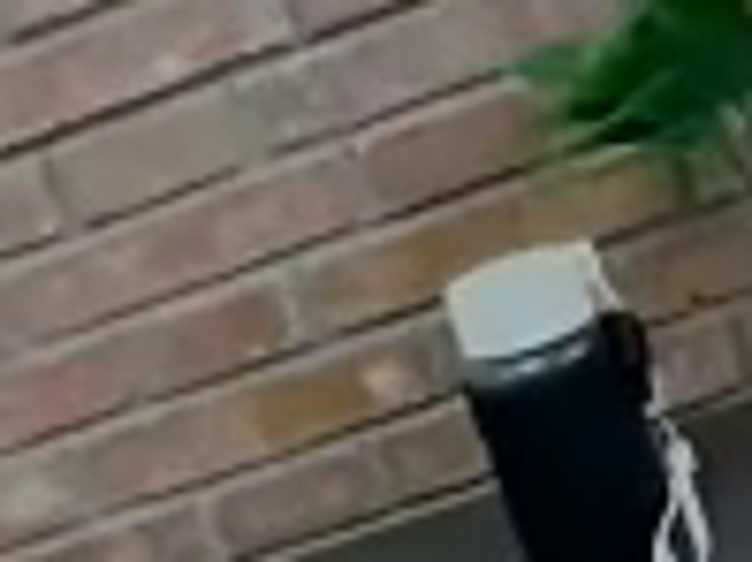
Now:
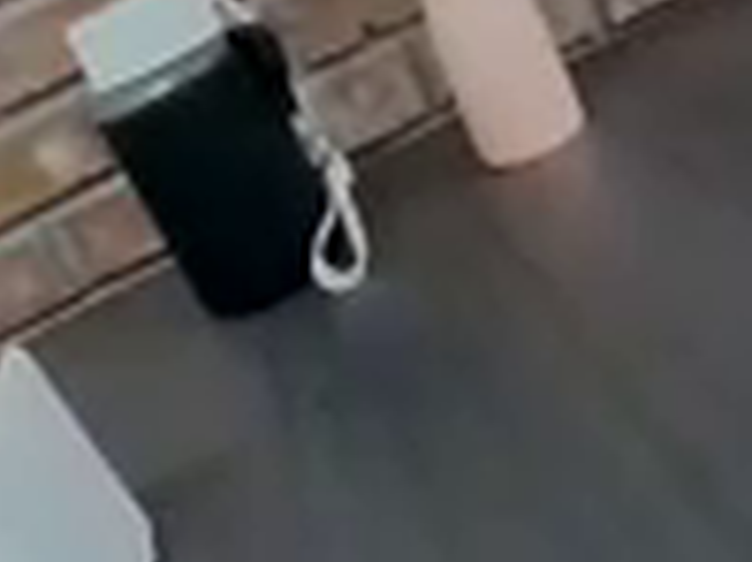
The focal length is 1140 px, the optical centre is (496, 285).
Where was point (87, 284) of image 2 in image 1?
[393, 502]
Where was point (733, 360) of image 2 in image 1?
out of view
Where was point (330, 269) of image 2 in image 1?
[670, 561]
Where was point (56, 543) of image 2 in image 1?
out of view
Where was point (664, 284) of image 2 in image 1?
out of view
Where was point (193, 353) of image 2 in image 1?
out of view
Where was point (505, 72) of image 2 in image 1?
out of view
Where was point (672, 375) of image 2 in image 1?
out of view
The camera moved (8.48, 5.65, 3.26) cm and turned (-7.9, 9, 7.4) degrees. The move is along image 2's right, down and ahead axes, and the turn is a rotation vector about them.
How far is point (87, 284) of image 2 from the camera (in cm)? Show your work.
Same point in image 1: (393, 502)
Lens distortion: too large to triangulate
Depth by eye ≈ 67.6 cm
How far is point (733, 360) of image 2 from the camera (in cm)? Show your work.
Same point in image 1: out of view, so can't triangulate
Depth by eye ≈ 32.7 cm
